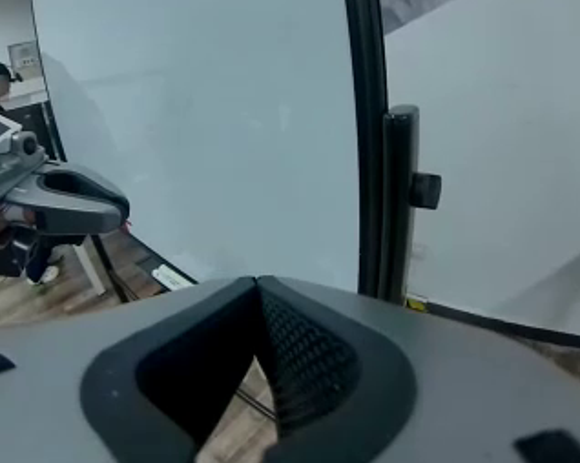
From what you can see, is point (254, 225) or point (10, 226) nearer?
point (10, 226)

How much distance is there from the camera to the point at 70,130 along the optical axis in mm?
686

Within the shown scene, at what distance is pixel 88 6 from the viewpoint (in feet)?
1.016

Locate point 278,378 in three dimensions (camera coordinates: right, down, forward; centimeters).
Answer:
(-0.3, 5.7, 10.7)

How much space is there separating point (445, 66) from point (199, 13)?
66.9 cm

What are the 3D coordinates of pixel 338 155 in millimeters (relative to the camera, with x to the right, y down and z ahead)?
(39, -58, 211)

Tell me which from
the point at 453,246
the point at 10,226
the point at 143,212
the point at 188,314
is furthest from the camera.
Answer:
the point at 453,246

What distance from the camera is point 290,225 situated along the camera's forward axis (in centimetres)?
28.4

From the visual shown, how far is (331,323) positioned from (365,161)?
0.470 feet

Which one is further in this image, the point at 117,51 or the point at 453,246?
the point at 453,246

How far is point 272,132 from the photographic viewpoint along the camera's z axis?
235 millimetres

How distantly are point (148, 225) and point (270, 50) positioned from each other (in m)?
0.480

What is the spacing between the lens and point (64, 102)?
62.2 centimetres

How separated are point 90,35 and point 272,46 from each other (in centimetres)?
45.9

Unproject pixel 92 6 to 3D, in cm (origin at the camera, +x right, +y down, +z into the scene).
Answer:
(-35.6, -38.3, 30.2)

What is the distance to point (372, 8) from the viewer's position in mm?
133

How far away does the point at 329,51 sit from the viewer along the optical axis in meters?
0.166

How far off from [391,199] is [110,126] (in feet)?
1.771

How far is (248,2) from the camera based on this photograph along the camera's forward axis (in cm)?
17.1

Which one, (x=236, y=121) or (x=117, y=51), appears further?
(x=117, y=51)

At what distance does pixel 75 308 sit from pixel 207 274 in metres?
1.622

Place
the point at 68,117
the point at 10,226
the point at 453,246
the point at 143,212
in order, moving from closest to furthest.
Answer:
the point at 10,226 → the point at 143,212 → the point at 68,117 → the point at 453,246

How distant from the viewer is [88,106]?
495 millimetres
